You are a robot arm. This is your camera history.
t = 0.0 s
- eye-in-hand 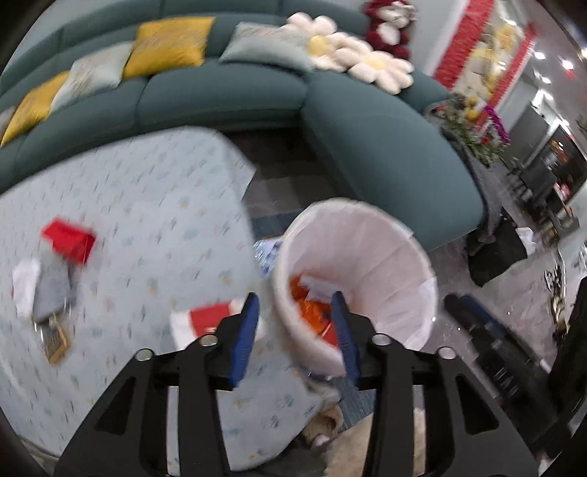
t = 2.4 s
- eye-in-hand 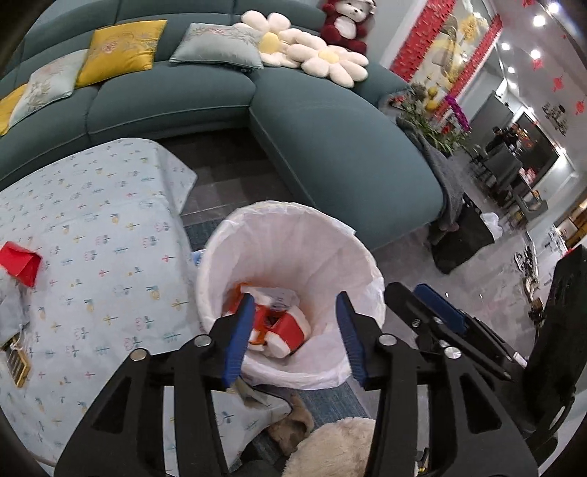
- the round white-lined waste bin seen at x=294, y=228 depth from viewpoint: 14.4 inches
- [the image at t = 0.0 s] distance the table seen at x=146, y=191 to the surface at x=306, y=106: 29.6 inches
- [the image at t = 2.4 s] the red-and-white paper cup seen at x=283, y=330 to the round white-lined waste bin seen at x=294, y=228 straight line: 7.1 inches
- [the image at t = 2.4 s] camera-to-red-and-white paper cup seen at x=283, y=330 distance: 14.8 inches
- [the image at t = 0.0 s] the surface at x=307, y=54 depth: 32.7 inches
